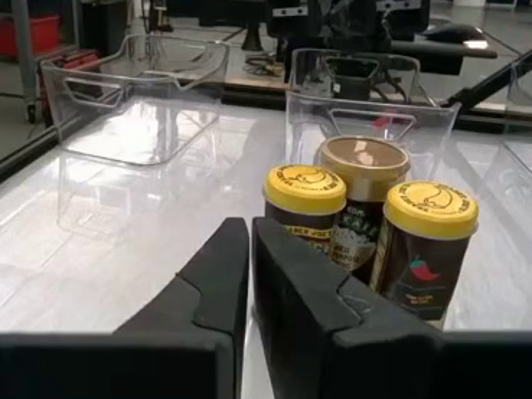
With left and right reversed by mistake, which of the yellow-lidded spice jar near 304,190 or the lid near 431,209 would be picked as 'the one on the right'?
the yellow-lidded spice jar
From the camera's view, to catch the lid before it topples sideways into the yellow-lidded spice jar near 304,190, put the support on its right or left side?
left
